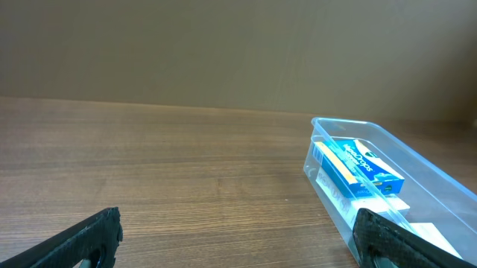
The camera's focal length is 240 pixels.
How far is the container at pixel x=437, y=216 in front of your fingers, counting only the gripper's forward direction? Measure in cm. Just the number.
16.7

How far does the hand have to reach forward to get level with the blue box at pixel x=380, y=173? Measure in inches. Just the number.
7.9

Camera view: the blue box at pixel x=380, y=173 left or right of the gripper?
right

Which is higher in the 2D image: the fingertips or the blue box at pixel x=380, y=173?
the blue box at pixel x=380, y=173

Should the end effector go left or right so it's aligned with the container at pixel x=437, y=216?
right

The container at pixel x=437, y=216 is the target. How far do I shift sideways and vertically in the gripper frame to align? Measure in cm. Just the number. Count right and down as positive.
(26.4, 16.5)

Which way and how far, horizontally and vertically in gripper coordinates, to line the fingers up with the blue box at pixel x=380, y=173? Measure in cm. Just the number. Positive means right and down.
(19.4, 12.1)

